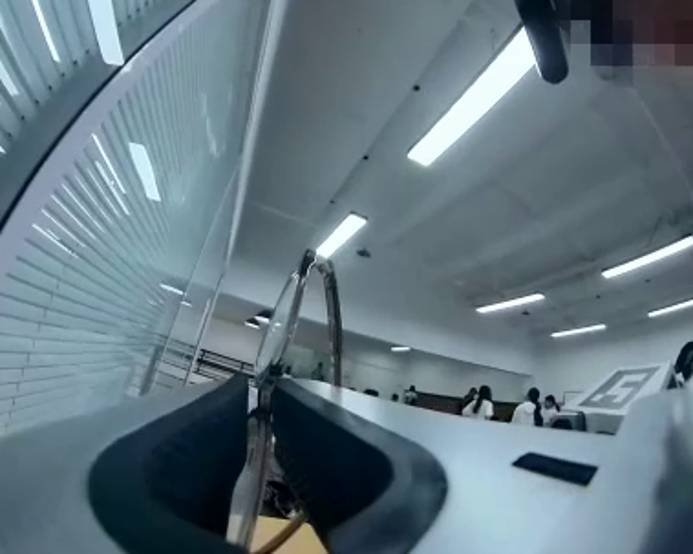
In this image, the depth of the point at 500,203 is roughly 3.7 m.
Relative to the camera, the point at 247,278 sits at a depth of 4.6 m.
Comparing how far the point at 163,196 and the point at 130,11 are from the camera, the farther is the point at 163,196.
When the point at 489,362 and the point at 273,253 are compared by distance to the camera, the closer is the point at 273,253.
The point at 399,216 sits 4.3 m from the camera.
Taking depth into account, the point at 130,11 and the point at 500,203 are 4.2 m apart.
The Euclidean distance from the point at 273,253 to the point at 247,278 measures 0.7 m.
